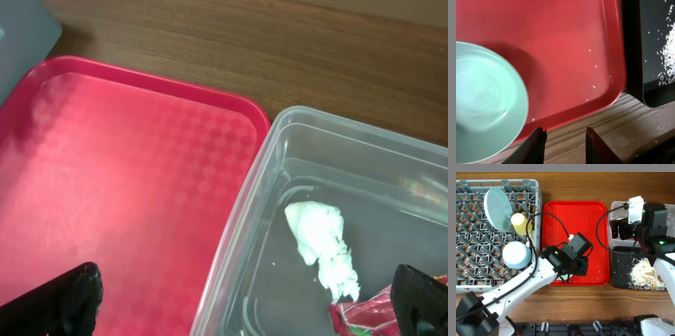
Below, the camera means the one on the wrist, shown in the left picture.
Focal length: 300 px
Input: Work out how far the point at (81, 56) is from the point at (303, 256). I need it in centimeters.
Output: The distance is about 35.7 cm.
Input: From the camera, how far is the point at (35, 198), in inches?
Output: Estimated at 12.6 in.
